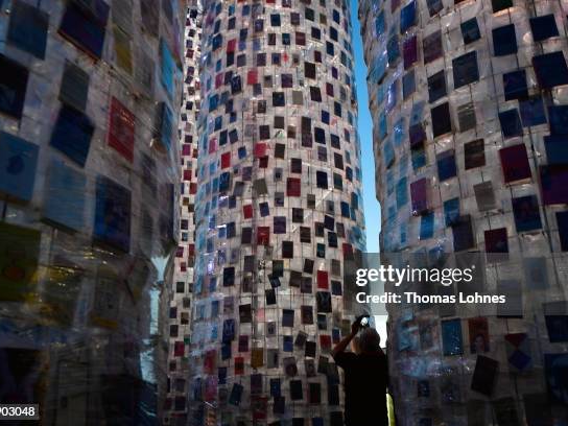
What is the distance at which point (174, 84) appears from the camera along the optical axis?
5.50 metres

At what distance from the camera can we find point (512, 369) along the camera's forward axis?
5.62 meters

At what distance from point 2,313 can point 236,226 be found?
36.6ft

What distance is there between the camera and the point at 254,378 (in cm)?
1271

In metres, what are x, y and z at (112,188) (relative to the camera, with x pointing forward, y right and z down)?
(4.07, -1.23, -0.18)

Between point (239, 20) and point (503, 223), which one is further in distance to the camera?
point (239, 20)

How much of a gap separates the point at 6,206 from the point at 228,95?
12.8 m

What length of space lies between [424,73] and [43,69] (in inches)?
202

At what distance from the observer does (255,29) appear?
1573 cm

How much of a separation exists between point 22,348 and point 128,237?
1215 millimetres

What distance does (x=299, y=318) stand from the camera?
13.2 metres

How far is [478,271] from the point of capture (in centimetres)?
608

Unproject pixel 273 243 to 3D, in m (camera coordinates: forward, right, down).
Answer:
(13.74, -0.27, 0.75)

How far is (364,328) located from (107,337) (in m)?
2.11

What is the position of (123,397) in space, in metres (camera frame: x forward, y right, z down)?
(3.85, -1.09, 1.25)

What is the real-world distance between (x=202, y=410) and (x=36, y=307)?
10892 millimetres

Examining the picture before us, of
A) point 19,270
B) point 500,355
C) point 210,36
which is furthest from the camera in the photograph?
point 210,36

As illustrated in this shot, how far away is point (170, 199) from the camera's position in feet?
16.3

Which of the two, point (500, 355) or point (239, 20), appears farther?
point (239, 20)

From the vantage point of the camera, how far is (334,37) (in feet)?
53.7

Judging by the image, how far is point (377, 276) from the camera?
23.4 ft

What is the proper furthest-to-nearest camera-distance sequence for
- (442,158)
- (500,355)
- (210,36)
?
(210,36) > (442,158) > (500,355)
